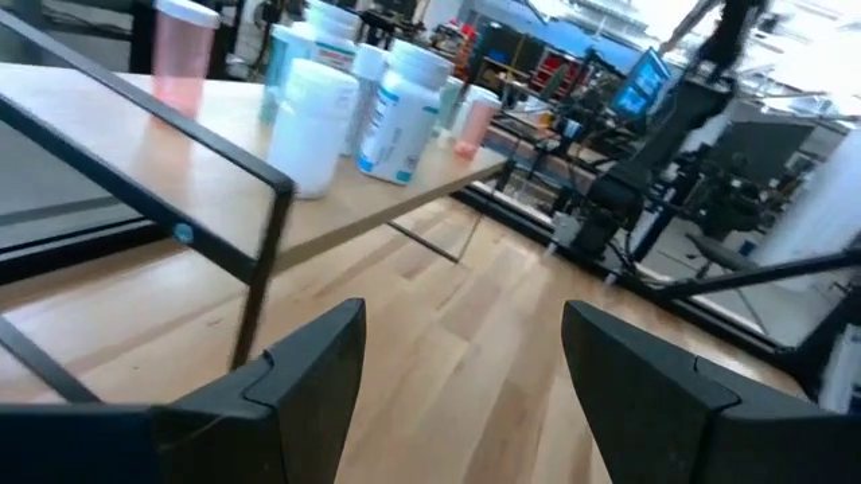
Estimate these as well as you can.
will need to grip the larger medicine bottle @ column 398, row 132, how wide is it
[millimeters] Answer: around 37 mm
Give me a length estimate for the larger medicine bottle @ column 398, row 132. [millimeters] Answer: around 83 mm
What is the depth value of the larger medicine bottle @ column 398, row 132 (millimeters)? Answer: around 272 mm
